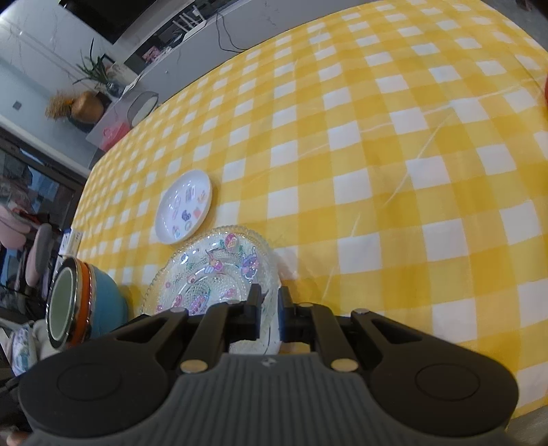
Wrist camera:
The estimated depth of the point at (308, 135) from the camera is 10 inches.
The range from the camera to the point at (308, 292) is 7 inches.
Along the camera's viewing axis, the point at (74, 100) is 67 inches out.
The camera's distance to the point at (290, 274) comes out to 8 inches.
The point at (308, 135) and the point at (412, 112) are 4 inches apart.
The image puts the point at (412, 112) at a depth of 7 inches.
